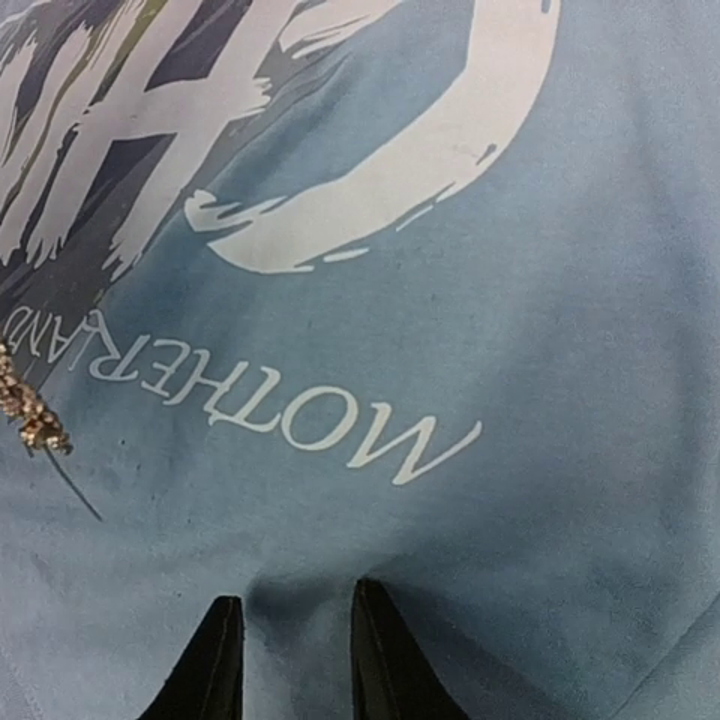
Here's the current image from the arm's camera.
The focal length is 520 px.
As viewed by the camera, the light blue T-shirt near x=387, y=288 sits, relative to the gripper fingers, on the right.
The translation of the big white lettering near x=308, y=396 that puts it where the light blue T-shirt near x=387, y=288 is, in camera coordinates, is 2 centimeters to the right, 2 centimeters up and 1 centimeter back.
